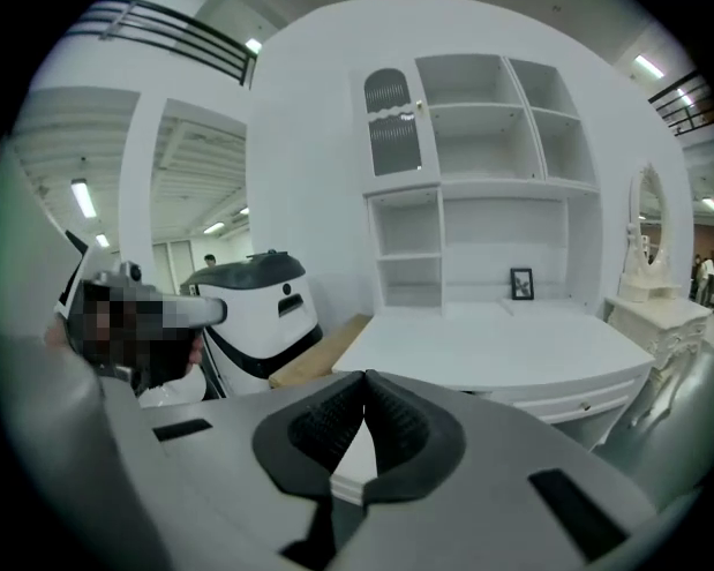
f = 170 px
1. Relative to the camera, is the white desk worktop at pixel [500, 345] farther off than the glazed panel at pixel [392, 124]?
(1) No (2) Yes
(1)
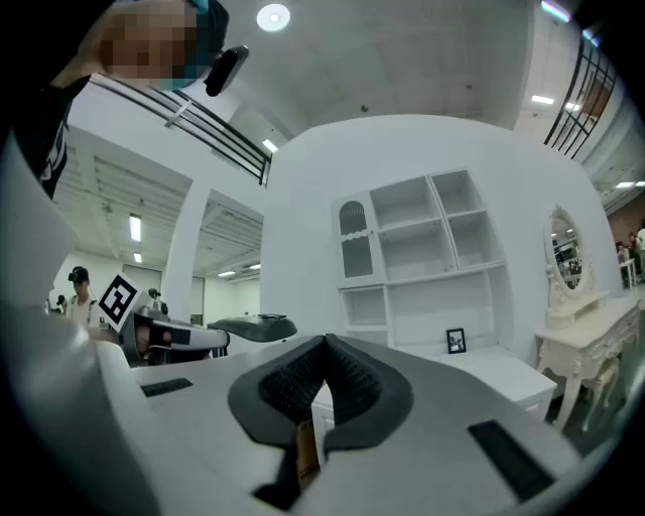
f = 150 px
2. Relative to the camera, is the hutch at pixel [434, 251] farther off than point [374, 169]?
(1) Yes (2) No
(2)
